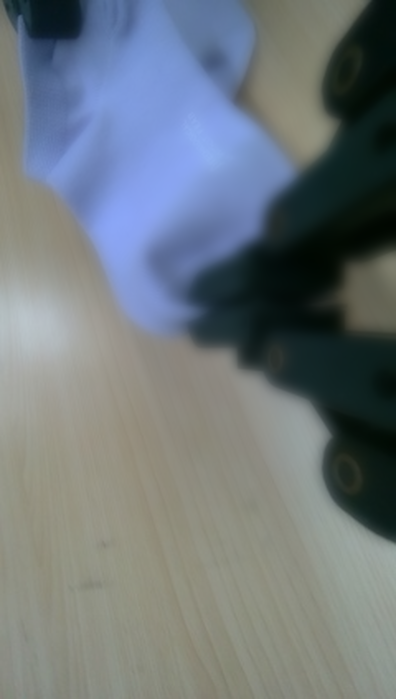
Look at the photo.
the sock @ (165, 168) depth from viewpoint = 160 mm
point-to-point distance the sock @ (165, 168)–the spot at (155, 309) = 86 mm
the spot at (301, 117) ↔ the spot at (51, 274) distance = 191 mm
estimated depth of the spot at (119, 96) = 162 mm
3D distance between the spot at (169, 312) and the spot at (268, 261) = 39 mm
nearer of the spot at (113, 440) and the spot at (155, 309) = the spot at (155, 309)
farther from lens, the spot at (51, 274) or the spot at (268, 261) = the spot at (51, 274)
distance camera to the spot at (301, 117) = 176 mm
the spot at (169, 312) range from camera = 107 mm
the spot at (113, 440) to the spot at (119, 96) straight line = 180 mm
